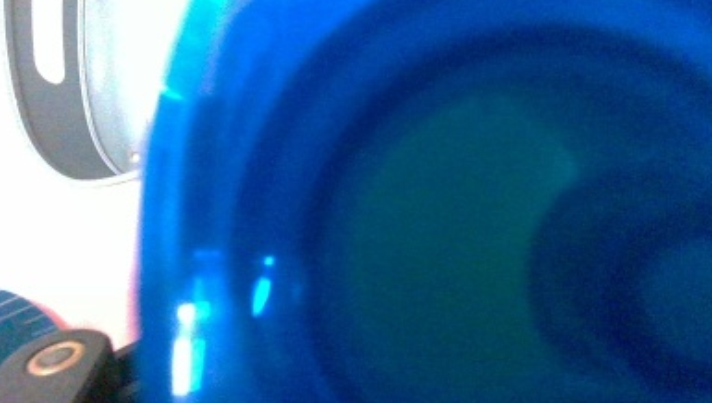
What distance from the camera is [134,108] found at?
0.184m

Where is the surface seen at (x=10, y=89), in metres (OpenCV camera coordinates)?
(-0.127, -0.041, 0.150)

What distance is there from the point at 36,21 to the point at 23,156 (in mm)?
64

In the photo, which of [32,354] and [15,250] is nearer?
[32,354]

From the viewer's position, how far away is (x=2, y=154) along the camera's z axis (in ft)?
0.625

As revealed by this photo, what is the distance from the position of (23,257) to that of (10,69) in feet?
0.298

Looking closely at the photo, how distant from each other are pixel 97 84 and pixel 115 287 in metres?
0.094

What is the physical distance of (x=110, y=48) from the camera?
0.184 meters

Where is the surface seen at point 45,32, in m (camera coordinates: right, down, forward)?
(-0.128, -0.070, 0.168)

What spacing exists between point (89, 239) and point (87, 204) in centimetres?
1.6

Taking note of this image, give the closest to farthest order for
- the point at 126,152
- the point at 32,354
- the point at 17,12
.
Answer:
the point at 32,354, the point at 17,12, the point at 126,152

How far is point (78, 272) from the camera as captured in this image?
0.628 ft

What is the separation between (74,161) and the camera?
0.540 feet

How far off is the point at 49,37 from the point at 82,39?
0.047 ft

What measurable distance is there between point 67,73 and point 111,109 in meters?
0.021

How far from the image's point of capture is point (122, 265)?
19.0 centimetres

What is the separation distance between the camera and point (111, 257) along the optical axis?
0.190 m

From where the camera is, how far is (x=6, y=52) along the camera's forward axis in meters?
0.151

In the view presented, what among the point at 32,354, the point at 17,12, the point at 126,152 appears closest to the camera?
the point at 32,354

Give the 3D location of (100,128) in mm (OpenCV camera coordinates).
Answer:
(-115, -33, 184)

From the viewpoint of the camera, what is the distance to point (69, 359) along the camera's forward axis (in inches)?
2.19

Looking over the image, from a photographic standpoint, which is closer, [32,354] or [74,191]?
[32,354]
